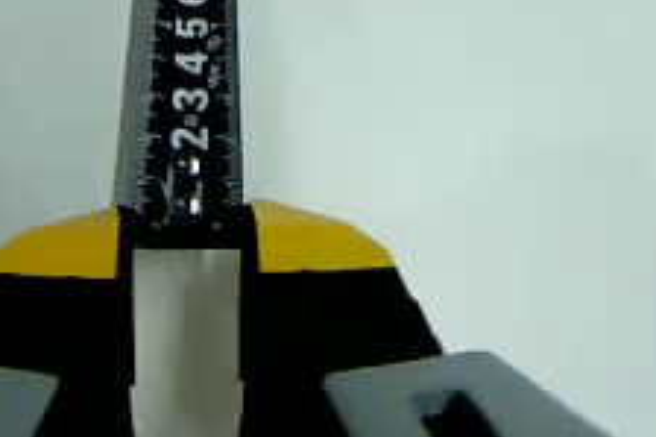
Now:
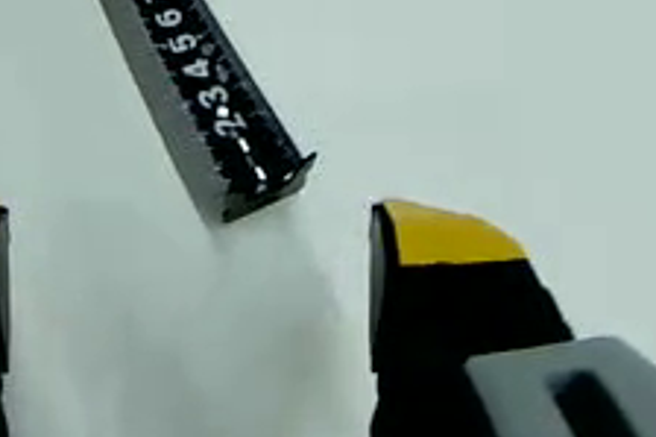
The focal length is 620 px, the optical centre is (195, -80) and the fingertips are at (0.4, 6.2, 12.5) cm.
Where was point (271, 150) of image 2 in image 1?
[216, 187]
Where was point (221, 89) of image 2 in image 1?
[203, 94]
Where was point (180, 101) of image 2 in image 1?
[148, 91]
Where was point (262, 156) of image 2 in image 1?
[204, 191]
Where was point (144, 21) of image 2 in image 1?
out of view
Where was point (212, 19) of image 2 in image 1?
[234, 12]
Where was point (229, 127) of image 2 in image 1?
[188, 141]
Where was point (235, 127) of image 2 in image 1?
[195, 144]
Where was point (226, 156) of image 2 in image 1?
[158, 173]
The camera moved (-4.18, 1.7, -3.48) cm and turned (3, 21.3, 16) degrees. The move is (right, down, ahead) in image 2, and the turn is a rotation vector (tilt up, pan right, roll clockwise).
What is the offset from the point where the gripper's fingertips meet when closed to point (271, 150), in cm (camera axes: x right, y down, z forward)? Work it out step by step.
In image 1: (216, 187)
Lens distortion: noticeable, but triangulation still works here
Without the rotation = (216, 187) rotated by (-3, -21.3, -16) degrees = (63, 253)
Disparity in x = 63 - 271 = -208 px
Pixels from centre = 63 - 195 = -132 px
Depth = (focal length · move right - pixels from centre · move ahead) / disparity = (620 · (-4.18) - (-132) · (-3.48)) / (-208) = (-2591.6 - 459.36) / (-208) = -3050.96 / (-208) = 14.7 cm
Right of the camera ≈ 1.9 cm
Down from the camera ≈ 5.8 cm
Offset = (right, down, depth) - fingertips = (1.9, 5.8, 14.7) - (0.4, 6.2, 12.5) = (1.5, -0.4, 2.2) cm
Between the fingers? no
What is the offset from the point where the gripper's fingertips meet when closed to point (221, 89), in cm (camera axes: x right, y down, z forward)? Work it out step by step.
In image 1: (203, 94)
Lens distortion: small
Without the rotation = (203, 94) rotated by (-3, -21.3, -16) degrees = (22, 164)
Disparity in x = 22 - 221 = -199 px
Pixels from centre = 22 - 195 = -173 px
Depth = (focal length · move right - pixels from centre · move ahead) / disparity = (620 · (-4.18) - (-173) · (-3.48)) / (-199) = (-2591.6 - 602.04) / (-199) = -3193.64 / (-199) = 16.0 cm
Right of the camera = (x - centre x) · depth / focal length = (221 - 195) · 16.0 / 620 = 0.7 cm
Down from the camera = (y - centre y) · depth / focal length = (89 - (-80)) · 16.0 / 620 = 4.4 cm
Offset = (right, down, depth) - fingertips = (0.7, 4.4, 16.0) - (0.4, 6.2, 12.5) = (0.3, -1.8, 3.5) cm
Between the fingers? no
